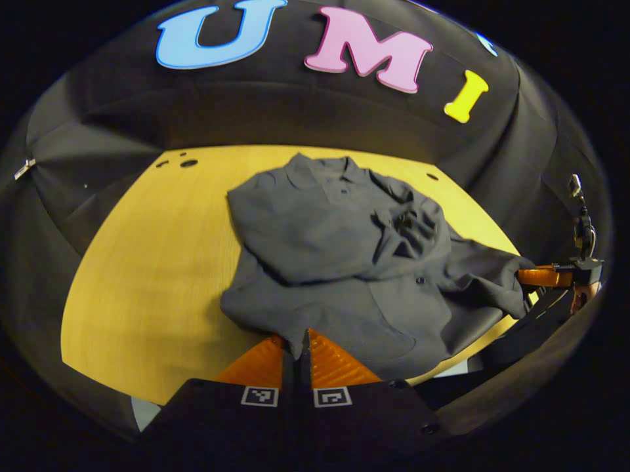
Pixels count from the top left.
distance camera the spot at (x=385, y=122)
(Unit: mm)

The camera is 586 millimetres from the spot at (x=385, y=122).

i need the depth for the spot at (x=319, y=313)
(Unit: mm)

Approximately 236 millimetres.

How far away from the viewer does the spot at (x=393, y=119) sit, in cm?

The camera is 57.3 centimetres from the spot at (x=393, y=119).

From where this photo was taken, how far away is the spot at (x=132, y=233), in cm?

The spot at (x=132, y=233) sits about 27.8 centimetres away.

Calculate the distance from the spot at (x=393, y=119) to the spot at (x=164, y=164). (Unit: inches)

I'd say 29.6 inches.

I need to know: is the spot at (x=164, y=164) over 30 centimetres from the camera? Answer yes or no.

yes

